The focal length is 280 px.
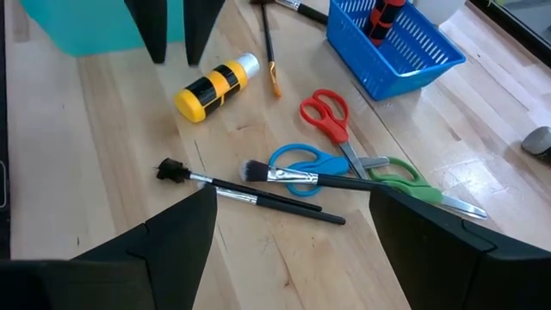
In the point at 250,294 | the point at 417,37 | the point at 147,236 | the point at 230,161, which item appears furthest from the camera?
the point at 417,37

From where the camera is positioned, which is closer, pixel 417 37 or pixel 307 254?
pixel 307 254

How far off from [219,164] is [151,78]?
5.15 inches

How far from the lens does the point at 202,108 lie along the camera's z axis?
27.3 centimetres

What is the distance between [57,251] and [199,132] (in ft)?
0.492

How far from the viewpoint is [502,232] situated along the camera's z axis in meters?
0.283

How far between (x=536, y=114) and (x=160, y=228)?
1.679 ft

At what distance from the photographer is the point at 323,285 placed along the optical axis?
23.0cm

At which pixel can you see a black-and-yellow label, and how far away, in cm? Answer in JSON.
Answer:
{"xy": [213, 86], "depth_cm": 27.8}

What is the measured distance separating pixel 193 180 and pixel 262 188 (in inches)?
2.49

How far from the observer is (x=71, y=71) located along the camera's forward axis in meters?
0.299

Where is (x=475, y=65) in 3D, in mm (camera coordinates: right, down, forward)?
(306, -134, 427)

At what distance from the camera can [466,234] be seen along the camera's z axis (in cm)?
7.0

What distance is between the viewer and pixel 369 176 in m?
0.289

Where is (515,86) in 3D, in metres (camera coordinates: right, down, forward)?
(0.357, -0.100, 0.416)

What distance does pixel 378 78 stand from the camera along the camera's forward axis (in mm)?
324

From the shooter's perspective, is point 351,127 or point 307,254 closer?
point 307,254

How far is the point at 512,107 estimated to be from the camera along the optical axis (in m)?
0.389
